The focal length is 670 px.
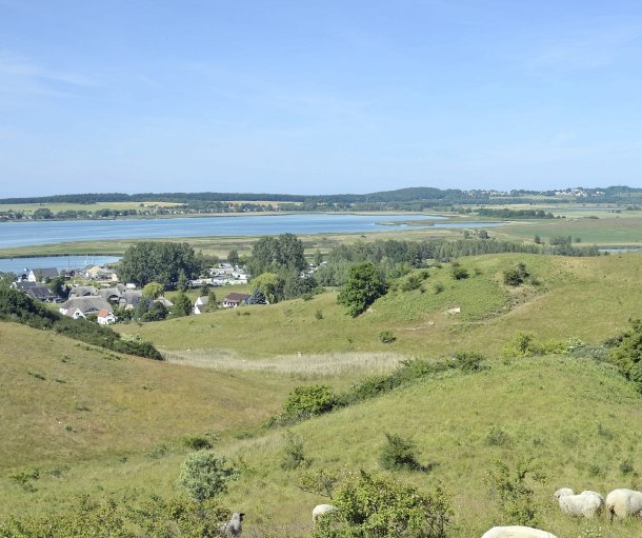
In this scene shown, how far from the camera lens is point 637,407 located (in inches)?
1378

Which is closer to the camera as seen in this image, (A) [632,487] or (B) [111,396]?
(A) [632,487]

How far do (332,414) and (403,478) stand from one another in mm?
15908

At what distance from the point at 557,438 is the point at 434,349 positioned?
39525mm

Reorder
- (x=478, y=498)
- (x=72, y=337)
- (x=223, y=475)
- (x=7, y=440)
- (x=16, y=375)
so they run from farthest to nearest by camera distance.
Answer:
(x=72, y=337) → (x=16, y=375) → (x=7, y=440) → (x=223, y=475) → (x=478, y=498)

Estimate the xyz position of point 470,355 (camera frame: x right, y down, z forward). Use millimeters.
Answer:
(9803, 5746, 44262)

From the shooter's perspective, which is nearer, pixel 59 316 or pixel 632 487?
pixel 632 487

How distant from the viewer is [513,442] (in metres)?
29.4

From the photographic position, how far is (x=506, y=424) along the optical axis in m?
31.4

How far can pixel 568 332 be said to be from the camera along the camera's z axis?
2624 inches

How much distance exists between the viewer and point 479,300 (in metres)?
78.4

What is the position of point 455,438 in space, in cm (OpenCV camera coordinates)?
(614, 785, 3090)

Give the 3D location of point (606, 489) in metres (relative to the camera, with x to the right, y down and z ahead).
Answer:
(9.97, 7.74, 23.71)

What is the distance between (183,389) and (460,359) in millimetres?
25130

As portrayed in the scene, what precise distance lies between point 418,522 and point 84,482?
73.1ft

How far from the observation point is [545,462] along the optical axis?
2701 centimetres

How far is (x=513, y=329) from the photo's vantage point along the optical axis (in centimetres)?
6875

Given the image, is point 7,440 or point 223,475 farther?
point 7,440

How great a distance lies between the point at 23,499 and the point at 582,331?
53.5 m

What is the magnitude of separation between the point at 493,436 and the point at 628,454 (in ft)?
17.7

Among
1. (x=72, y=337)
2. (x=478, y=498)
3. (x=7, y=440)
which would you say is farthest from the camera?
(x=72, y=337)

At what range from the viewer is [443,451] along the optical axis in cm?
2974

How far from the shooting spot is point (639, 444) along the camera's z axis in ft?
94.7
